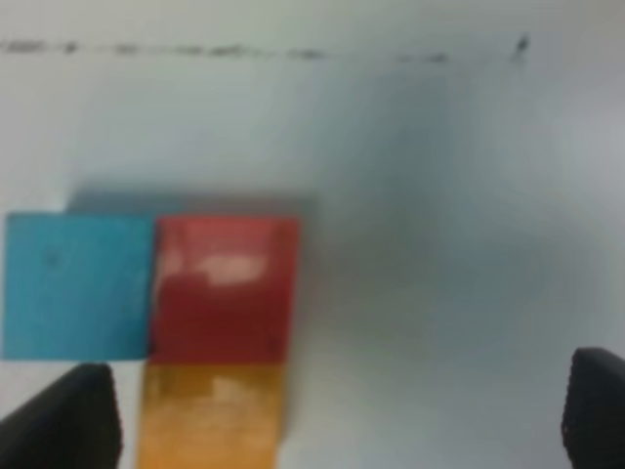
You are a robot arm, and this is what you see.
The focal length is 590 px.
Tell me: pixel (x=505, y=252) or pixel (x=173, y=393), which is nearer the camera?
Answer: pixel (x=173, y=393)
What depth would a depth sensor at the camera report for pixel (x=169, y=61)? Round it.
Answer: 21 centimetres
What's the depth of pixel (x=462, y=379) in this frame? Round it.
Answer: 21 centimetres
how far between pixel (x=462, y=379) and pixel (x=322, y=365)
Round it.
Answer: 5 centimetres
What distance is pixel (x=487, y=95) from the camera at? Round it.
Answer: 21 centimetres
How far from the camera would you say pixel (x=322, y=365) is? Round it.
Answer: 21 centimetres
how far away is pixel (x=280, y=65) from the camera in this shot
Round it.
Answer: 21 centimetres
